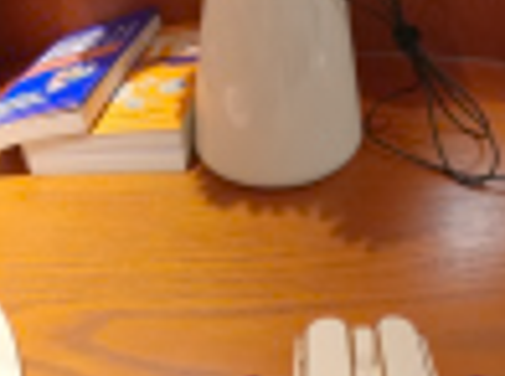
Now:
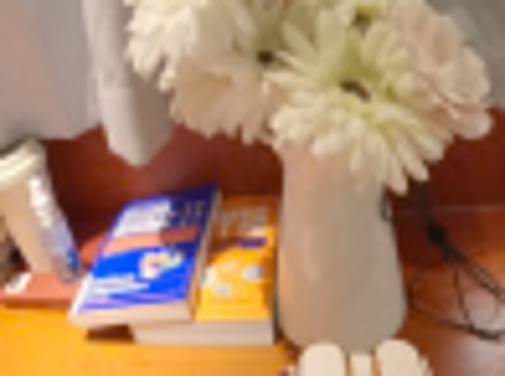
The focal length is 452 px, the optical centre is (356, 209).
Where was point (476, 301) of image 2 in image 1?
[456, 145]
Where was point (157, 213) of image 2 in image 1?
[86, 39]
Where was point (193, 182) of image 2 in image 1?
[132, 9]
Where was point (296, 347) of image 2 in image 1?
[214, 177]
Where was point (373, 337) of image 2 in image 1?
[314, 161]
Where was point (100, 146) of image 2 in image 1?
out of view
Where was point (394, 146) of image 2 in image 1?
out of view
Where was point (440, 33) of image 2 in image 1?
out of view
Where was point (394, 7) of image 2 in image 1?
out of view
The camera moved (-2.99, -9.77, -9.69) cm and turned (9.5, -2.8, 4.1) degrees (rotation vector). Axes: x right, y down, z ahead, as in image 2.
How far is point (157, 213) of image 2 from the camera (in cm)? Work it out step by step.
Same point in image 1: (86, 39)
Lens distortion: too large to triangulate
Depth ~ 52.0 cm
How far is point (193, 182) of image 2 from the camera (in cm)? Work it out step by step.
Same point in image 1: (132, 9)
Lens distortion: too large to triangulate
Depth ~ 56.1 cm
